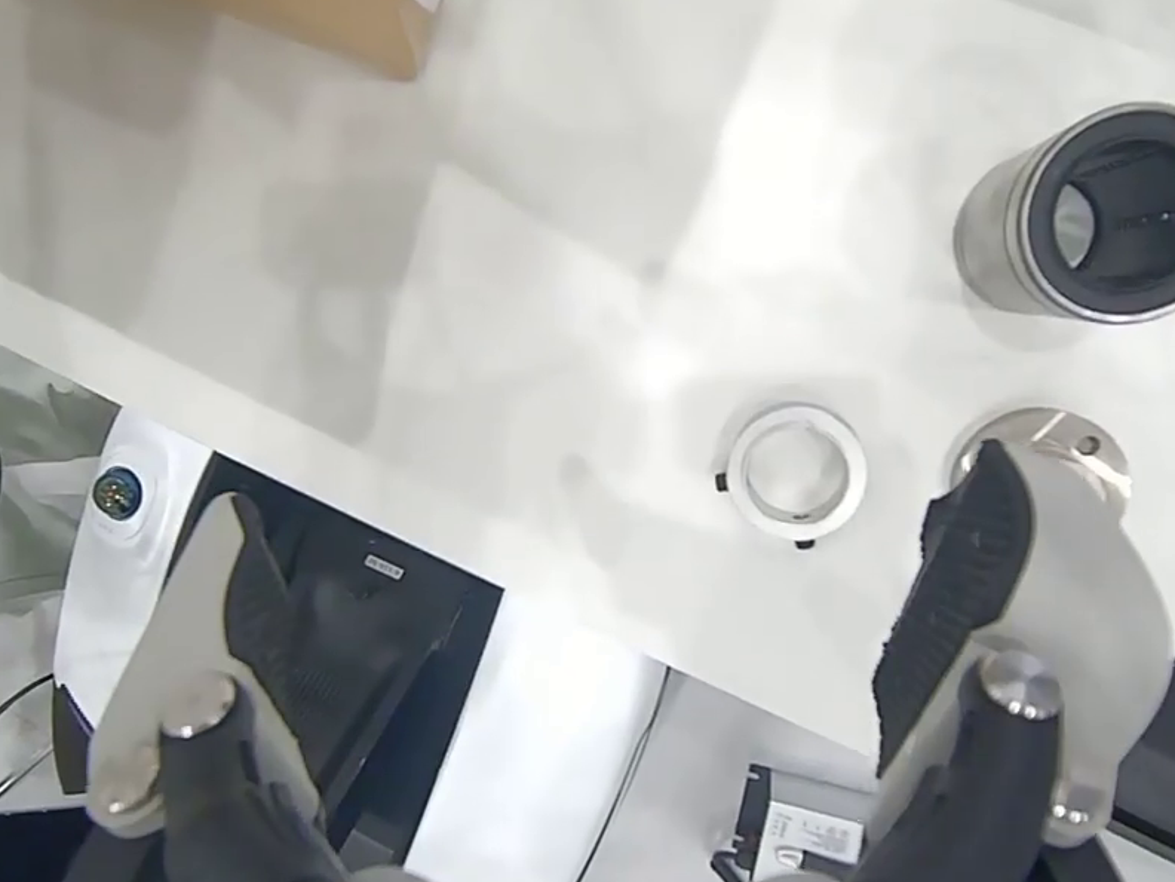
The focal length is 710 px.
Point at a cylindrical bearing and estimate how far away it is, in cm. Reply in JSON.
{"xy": [1108, 224], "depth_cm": 20.8}
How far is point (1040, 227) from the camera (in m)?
0.168
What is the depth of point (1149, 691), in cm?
8.0
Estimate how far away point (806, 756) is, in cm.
96.6
